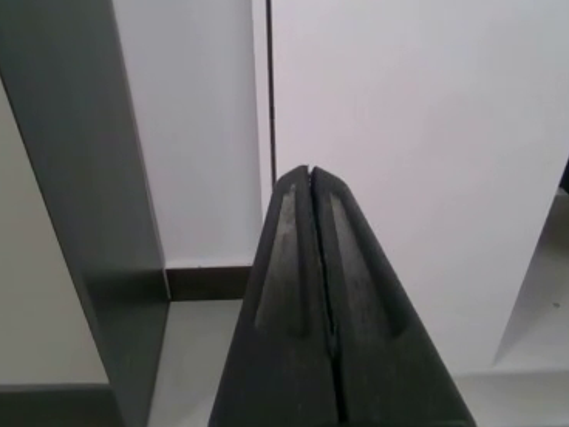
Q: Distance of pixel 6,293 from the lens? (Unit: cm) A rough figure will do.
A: 44 cm
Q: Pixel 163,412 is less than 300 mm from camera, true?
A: no
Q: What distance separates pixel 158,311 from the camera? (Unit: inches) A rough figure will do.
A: 28 in
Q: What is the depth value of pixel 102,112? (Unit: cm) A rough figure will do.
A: 50 cm
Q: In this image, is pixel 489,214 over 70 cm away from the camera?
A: no
